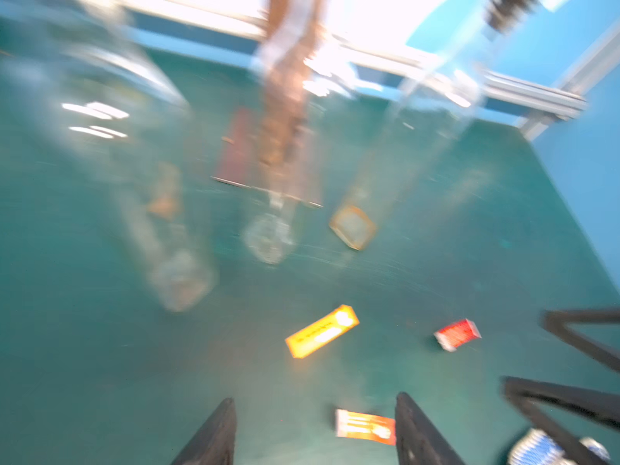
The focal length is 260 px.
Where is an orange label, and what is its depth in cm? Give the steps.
Pixel: (302, 343)
Endpoints: (290, 350), (354, 312)
Span in pixels = √((354 - 290)² + (350 - 312)²) = 74 px
True span ≈ 8.4 cm
Depth = focal length × true span / span in pixels = 260 × 8.4 / 74 = 29.5 cm
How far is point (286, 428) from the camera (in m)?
0.24
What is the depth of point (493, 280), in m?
0.39
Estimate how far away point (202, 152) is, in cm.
34.6
